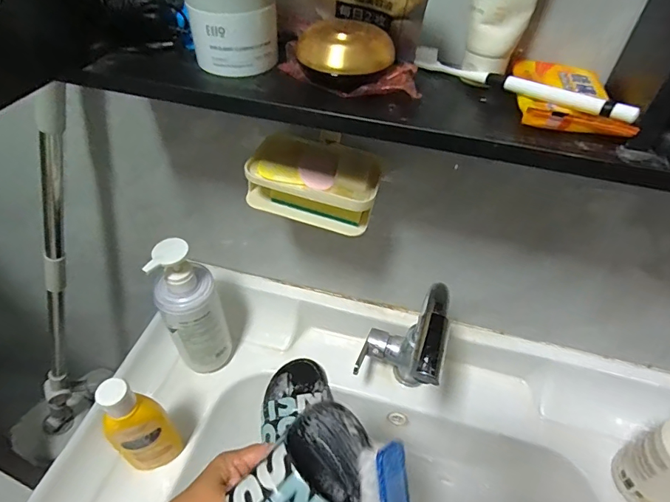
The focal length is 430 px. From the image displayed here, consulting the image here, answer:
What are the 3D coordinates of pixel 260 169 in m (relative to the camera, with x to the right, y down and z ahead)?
(-0.076, -0.083, 0.437)

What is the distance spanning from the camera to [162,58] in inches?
14.91

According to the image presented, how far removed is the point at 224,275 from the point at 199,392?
18.2cm

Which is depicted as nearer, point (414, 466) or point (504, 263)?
point (504, 263)

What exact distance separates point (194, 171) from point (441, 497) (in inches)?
23.63

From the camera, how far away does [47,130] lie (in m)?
0.513

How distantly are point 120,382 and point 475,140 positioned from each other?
41.3 centimetres

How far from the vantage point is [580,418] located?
0.615 meters

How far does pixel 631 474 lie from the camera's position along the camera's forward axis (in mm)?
522

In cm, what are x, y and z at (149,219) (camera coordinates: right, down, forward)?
(-29.6, -5.0, 68.3)

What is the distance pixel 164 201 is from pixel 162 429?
1.073 feet

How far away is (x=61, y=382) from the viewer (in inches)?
37.04

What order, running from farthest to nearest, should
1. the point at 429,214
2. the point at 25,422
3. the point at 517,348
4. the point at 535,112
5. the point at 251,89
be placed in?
the point at 25,422 > the point at 517,348 > the point at 429,214 > the point at 251,89 > the point at 535,112

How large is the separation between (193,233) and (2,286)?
33.57 inches

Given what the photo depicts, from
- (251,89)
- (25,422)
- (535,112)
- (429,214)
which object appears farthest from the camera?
(25,422)

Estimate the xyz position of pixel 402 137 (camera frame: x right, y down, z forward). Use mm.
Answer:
(51, -86, 324)

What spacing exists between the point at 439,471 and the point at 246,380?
0.327 metres

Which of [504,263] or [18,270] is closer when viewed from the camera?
[504,263]

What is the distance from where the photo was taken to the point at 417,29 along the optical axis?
365 mm

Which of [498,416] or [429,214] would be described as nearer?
[429,214]

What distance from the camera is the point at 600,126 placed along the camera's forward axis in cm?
29.6

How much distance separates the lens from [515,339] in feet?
2.106

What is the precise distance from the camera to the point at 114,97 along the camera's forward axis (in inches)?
20.42
